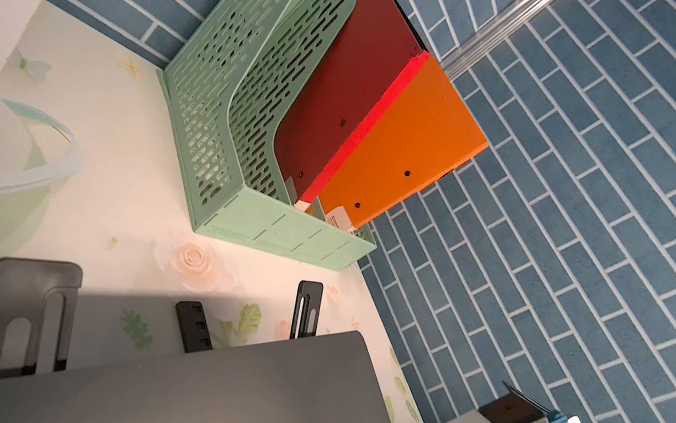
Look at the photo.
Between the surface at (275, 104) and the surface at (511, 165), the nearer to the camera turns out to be the surface at (275, 104).
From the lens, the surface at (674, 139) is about 0.597 m away.
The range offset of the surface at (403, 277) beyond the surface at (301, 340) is 0.527 m.
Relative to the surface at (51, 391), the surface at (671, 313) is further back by 0.427 m.
